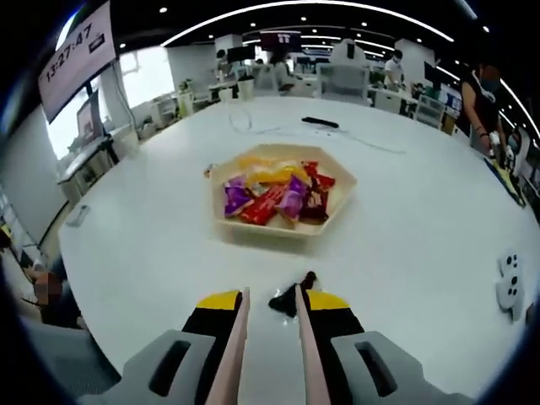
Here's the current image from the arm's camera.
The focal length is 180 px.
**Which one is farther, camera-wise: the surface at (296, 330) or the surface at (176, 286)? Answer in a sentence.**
The surface at (176, 286) is farther.

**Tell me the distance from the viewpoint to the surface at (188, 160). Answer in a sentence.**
That's 37.8 cm.

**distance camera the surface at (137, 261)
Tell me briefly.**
Approximately 19.1 cm.

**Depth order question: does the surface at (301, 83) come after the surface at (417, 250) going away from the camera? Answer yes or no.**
Yes.

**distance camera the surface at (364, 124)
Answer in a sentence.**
I'd say 50.3 cm.

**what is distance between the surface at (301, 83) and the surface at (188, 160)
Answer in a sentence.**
I'd say 247.6 cm.

